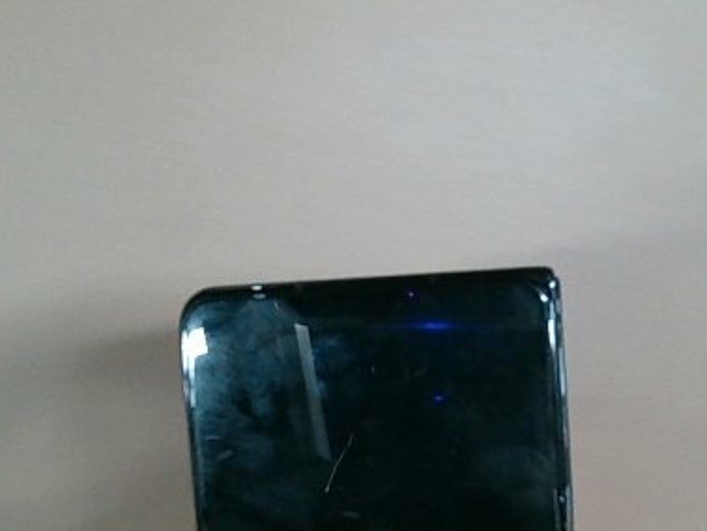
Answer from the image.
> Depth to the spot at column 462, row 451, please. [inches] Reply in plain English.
The camera sees the spot at column 462, row 451 at a depth of 5.2 in.
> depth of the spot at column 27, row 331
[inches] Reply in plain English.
From where the picture was taken, the spot at column 27, row 331 is about 9.4 in away.
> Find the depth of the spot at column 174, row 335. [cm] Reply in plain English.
The spot at column 174, row 335 sits 24.2 cm from the camera.
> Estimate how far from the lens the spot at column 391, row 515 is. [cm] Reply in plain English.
Looking through the camera, the spot at column 391, row 515 is about 13.4 cm away.
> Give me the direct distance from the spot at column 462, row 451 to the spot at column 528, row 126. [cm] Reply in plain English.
The distance from the spot at column 462, row 451 to the spot at column 528, row 126 is 14.6 cm.
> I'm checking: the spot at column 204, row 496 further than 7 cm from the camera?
Yes.
